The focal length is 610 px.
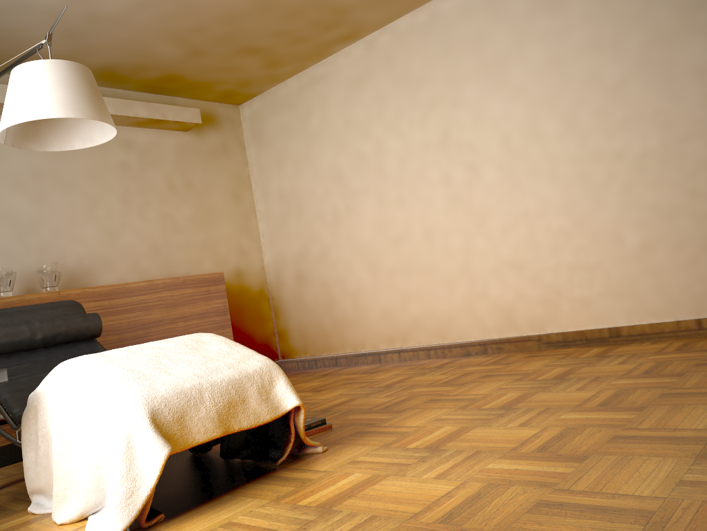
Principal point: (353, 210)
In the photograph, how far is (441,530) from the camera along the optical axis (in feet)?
4.51

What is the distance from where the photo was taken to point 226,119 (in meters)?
5.60

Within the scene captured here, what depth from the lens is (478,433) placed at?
2.14 m

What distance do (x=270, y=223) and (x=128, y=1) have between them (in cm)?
240

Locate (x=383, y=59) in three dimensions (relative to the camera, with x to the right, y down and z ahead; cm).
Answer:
(23, -114, 461)

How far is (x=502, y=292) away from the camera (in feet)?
13.1

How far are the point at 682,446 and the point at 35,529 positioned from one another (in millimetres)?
1970

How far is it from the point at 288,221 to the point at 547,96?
2.49 metres

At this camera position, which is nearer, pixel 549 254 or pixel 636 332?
pixel 636 332

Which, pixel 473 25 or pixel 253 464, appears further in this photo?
pixel 473 25

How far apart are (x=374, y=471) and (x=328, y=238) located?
3.18m

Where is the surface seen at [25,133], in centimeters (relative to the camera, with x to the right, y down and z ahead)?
(-141, -33, 262)

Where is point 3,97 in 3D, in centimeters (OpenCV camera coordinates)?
(-227, -73, 397)

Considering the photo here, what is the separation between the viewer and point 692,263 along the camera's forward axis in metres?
3.26

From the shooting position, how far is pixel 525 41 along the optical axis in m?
3.85

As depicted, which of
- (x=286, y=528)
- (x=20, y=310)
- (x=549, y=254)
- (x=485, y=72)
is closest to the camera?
(x=286, y=528)

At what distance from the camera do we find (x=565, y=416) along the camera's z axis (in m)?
2.15

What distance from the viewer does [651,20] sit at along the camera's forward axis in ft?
11.0

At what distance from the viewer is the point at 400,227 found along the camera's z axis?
4532 mm

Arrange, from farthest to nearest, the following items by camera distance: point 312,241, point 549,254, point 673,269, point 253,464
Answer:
point 312,241 > point 549,254 > point 673,269 > point 253,464

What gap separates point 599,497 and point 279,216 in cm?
424

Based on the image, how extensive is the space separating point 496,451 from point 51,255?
3444mm
